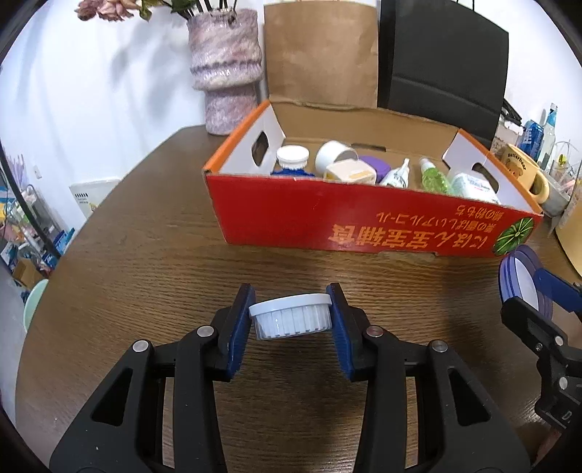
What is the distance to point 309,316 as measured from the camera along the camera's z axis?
9.1 cm

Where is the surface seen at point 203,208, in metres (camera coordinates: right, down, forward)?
(-0.091, -0.023, 0.224)

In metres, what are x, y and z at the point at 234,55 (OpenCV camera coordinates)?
(-0.087, -0.273, 0.263)

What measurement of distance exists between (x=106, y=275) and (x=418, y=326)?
271mm

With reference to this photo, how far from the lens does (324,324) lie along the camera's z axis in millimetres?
93

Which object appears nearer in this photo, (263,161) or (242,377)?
(242,377)

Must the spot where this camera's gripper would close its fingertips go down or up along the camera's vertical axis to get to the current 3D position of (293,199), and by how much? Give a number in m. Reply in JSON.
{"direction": "up", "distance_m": 0.055}

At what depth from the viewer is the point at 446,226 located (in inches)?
5.62

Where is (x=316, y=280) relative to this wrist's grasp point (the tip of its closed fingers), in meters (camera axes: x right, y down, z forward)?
(0.020, 0.002, 0.031)

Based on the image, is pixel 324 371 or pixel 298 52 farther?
pixel 298 52

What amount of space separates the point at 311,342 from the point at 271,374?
3.3 centimetres

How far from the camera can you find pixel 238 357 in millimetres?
74

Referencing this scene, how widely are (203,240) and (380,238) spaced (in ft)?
0.49

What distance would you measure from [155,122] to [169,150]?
21.6cm

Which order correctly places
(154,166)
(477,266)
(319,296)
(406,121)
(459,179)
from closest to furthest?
1. (319,296)
2. (477,266)
3. (459,179)
4. (406,121)
5. (154,166)

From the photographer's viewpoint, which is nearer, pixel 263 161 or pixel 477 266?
pixel 477 266

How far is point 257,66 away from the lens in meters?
0.31

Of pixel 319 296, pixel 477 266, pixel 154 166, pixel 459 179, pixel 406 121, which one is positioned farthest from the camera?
pixel 154 166

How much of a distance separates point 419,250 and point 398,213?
0.05 meters

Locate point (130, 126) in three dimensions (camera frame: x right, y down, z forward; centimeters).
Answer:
(-44.7, -29.3, 46.1)

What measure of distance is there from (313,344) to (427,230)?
11.8 cm

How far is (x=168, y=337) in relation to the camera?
126 millimetres

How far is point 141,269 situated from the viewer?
0.17m

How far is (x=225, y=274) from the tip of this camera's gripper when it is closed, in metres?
0.06

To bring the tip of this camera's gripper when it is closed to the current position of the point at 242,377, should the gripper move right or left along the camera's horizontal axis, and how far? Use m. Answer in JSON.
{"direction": "left", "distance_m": 0.028}

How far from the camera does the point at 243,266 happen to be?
0.17 m

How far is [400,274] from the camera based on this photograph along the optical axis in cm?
16.3
